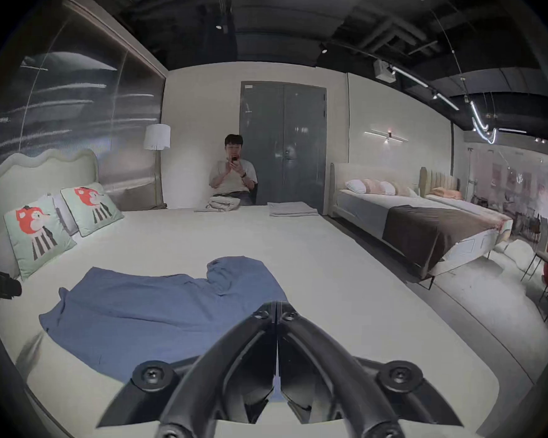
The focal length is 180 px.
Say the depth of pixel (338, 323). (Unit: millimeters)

290 millimeters

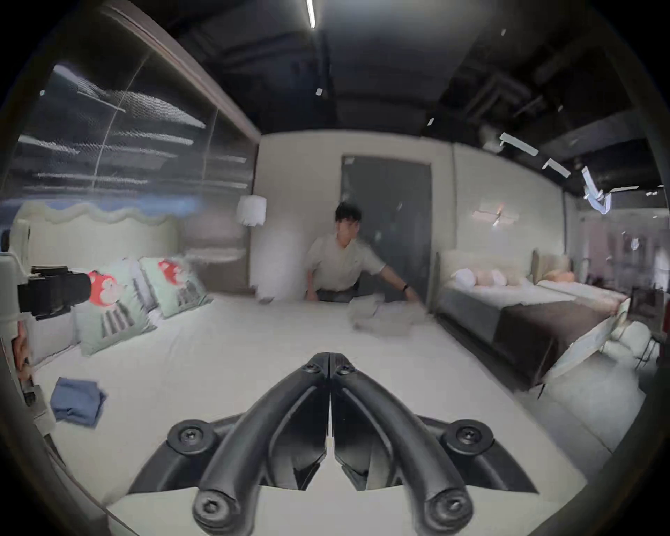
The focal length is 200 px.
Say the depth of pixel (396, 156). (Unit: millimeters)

2677 millimeters

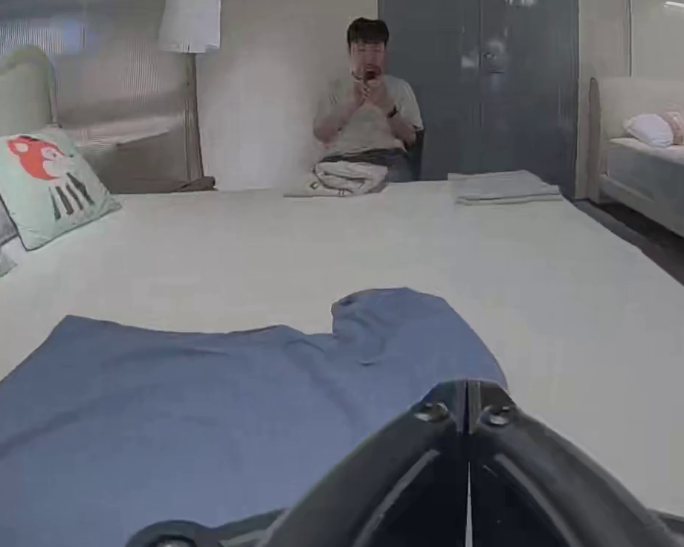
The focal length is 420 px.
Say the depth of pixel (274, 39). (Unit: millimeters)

2674 millimeters

